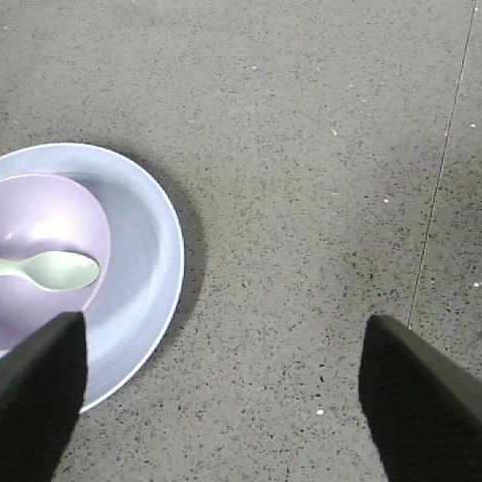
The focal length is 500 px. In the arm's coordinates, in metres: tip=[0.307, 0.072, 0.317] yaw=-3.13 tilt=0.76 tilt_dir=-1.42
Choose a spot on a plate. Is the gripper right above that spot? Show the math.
Plate: pixel (129, 315)
Spot straight below the gripper: (265, 399)
Gap right in the picture ≈ -0.100 m
Gap up in the picture ≈ 0.059 m
Picture right, in the arm's axes = (cos(yaw), sin(yaw)) = (cos(-3.13), sin(-3.13)) = (-1.000, -0.012)
Picture up, in the arm's axes = (-sin(yaw), cos(yaw)) = (0.012, -1.000)
Move = gap right · picture right + gap up · picture up = -0.100 · (-1.000, -0.012) + 0.059 · (0.012, -1.000) = (0.101, -0.058) m
Goal = tip + move = (0.307, 0.072) + (0.101, -0.058) = (0.408, 0.014) m
Distance to move = √(0.101² + (-0.058)²) = 0.116 m
Lined up (within 0.02 m)? 0.116 ≥ 0.02, so no
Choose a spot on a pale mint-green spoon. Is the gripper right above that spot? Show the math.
Pale mint-green spoon: pixel (52, 270)
Spot straight below the gripper: (265, 399)
Gap right in the picture ≈ -0.157 m
Gap up in the picture ≈ 0.091 m
Picture right, in the arm's axes = (cos(yaw), sin(yaw)) = (cos(-3.13), sin(-3.13)) = (-1.000, -0.012)
Picture up, in the arm's axes = (-sin(yaw), cos(yaw)) = (0.012, -1.000)
Move = gap right · picture right + gap up · picture up = -0.157 · (-1.000, -0.012) + 0.091 · (0.012, -1.000) = (0.158, -0.089) m
Goal = tip + move = (0.307, 0.072) + (0.158, -0.089) = (0.465, -0.017) m
Distance to move = √(0.158² + (-0.089)²) = 0.181 m
Lined up (within 0.02 m)? 0.181 ≥ 0.02, so no
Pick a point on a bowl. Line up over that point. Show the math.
Bowl: pixel (28, 215)
Spot straight below the gripper: (265, 399)
Gap right in the picture ≈ -0.183 m
Gap up in the picture ≈ 0.136 m
Picture right, in the arm's axes = (cos(yaw), sin(yaw)) = (cos(-3.13), sin(-3.13)) = (-1.000, -0.012)
Picture up, in the arm's axes = (-sin(yaw), cos(yaw)) = (0.012, -1.000)
Move = gap right · picture right + gap up · picture up = -0.183 · (-1.000, -0.012) + 0.136 · (0.012, -1.000) = (0.185, -0.134) m
Goal = tip + move = (0.307, 0.072) + (0.185, -0.134) = (0.492, -0.062) m
Distance to move = √(0.185² + (-0.134)²) = 0.228 m
Lined up already (within 0.02 m)? 0.228 ≥ 0.02, so no
